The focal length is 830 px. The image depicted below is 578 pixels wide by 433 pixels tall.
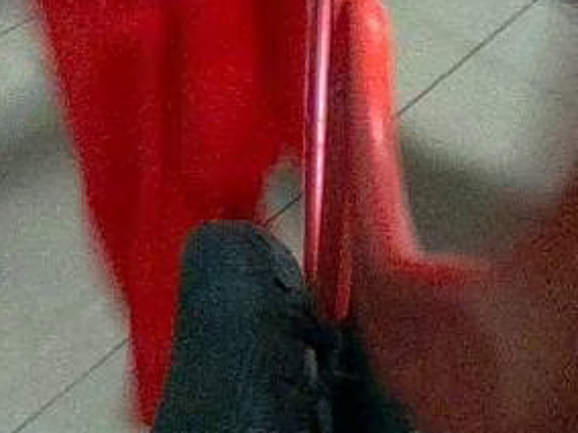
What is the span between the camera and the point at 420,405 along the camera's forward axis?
0.069m

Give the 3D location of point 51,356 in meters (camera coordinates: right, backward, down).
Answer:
(-0.276, -0.948, 0.163)

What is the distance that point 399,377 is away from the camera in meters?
0.071

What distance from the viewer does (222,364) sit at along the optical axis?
0.227 ft

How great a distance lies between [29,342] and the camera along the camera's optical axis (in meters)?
0.954

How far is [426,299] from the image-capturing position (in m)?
0.069

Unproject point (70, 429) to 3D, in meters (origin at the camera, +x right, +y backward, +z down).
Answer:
(-0.243, -0.905, 0.237)

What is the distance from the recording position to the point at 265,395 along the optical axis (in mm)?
69

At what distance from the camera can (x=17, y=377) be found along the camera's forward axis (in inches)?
36.56

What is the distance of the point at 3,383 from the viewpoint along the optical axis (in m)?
0.922

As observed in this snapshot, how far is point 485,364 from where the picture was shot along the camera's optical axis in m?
0.066
